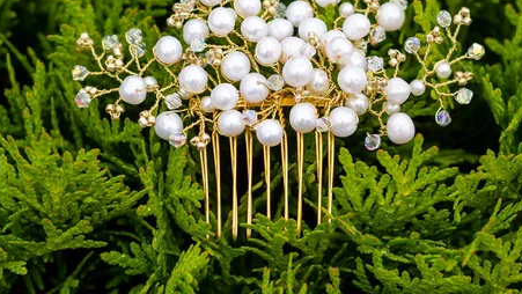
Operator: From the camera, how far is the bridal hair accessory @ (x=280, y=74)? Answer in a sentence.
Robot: Measured from the camera, the bridal hair accessory @ (x=280, y=74) is 12.1in away.
